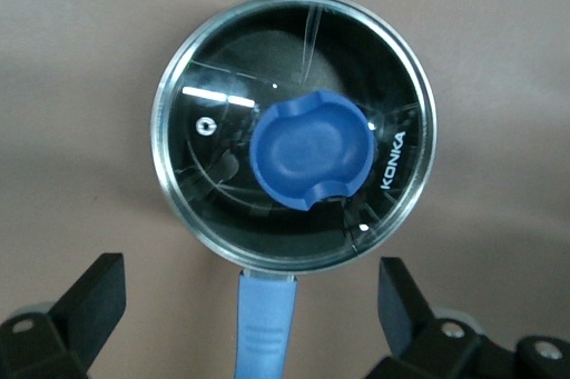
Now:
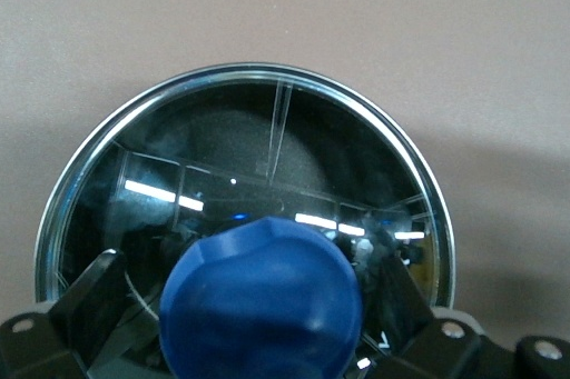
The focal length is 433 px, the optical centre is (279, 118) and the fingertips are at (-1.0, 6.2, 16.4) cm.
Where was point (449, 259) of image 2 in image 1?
[432, 142]
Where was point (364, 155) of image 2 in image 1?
[375, 65]
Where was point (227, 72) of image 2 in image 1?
[271, 0]
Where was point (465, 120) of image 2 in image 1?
[456, 44]
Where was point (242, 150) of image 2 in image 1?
[280, 62]
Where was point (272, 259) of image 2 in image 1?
[320, 115]
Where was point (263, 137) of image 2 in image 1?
[296, 51]
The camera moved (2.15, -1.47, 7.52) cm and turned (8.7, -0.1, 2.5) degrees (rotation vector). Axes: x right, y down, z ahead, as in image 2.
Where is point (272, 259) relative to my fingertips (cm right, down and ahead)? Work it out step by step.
Match in image 1: (320, 115)
Lens distortion: small
Corrected for the turn = (320, 115) rotated by (-8.7, 0.1, -2.5) degrees = (322, 179)
Parallax in y = 179 - 259 = -80 px
Pixels from centre = 179 - 118 = 61 px
Depth = (focal length × move down - pixels from centre × move ahead) / parallax = (433 × (-1.47) - 61 × 7.52) / (-80) = (-636.51 - 458.72) / (-80) = -1095.23 / (-80) = 13.7 cm
Right of the camera = (x - centre x) × depth / focal length = (272 - 279) × 13.7 / 433 = -0.2 cm
Down from the camera = (y - centre y) × depth / focal length = (259 - 118) × 13.7 / 433 = 4.5 cm
From the fingertips = (right, down, depth) - fingertips = (-0.2, 4.5, 13.7) - (-1.0, 6.2, 16.4) = (0.8, -1.7, -2.7) cm
Is that point where the fingertips would close? no
